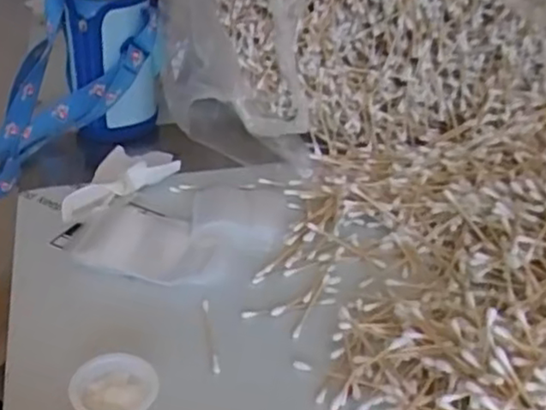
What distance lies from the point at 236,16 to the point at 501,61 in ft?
0.89

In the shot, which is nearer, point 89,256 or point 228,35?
point 89,256

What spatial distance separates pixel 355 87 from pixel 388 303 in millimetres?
256

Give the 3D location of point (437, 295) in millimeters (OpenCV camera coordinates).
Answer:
(117, 66, 521)

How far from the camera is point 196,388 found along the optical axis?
44.4cm

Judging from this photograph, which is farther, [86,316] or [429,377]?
[86,316]

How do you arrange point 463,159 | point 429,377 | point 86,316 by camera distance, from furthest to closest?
point 463,159
point 86,316
point 429,377

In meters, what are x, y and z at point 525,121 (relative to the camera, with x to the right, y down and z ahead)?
(0.230, -0.077, 0.678)

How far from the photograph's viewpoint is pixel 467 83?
717mm

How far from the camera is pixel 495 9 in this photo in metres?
0.70

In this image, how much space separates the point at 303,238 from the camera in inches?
22.83

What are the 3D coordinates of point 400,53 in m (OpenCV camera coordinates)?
(0.123, -0.150, 0.706)

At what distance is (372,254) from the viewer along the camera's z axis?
57.8cm

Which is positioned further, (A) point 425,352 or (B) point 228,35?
(B) point 228,35

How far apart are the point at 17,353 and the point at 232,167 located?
296 millimetres

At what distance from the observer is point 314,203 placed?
0.62m

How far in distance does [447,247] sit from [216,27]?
31.1 cm

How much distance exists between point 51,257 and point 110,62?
9.13 inches

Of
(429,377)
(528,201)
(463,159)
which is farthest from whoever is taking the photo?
(463,159)

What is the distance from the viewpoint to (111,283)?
53.1 cm

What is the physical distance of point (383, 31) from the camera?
2.291ft

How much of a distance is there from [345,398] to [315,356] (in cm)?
3.9

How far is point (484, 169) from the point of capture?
2.146ft
